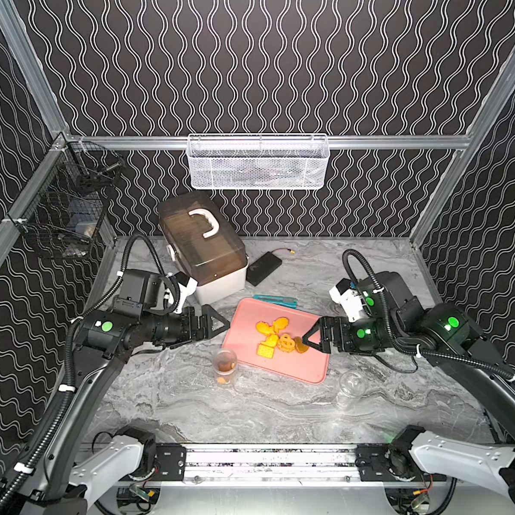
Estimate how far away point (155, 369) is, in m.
0.91
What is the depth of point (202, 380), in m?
0.89
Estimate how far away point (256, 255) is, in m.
1.18
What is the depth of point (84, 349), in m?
0.46
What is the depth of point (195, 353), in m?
0.94
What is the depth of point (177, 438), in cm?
80.0
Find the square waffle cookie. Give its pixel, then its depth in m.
(262, 350), 0.927 m
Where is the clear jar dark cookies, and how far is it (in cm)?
(225, 363), 85.1 cm
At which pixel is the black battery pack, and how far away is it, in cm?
(266, 264), 112.2 cm
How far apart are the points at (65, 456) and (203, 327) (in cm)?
27.6
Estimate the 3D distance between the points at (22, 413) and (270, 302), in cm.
72.3
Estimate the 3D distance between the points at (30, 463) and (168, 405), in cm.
48.4
